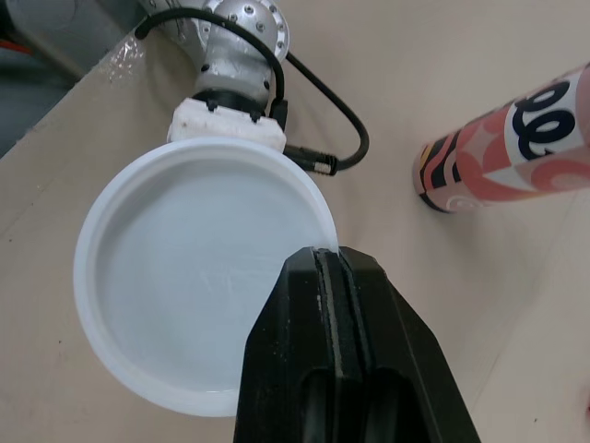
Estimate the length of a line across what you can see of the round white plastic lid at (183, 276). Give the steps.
Real span: about 6.9 cm
Edges: (120, 380), (264, 147)
Span in pixels = sqrt((264 - 120)^2 + (380 - 147)^2) = 274 px
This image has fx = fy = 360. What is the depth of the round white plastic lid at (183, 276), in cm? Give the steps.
Depth = focal length * real span / span in pixels = 360 * 6.9 / 274 = 9.1 cm
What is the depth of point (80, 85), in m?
0.23
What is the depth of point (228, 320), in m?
0.10
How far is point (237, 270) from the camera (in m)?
0.10
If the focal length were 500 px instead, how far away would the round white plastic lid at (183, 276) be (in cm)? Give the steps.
Depth = focal length * real span / span in pixels = 500 * 6.9 / 274 = 12.6 cm
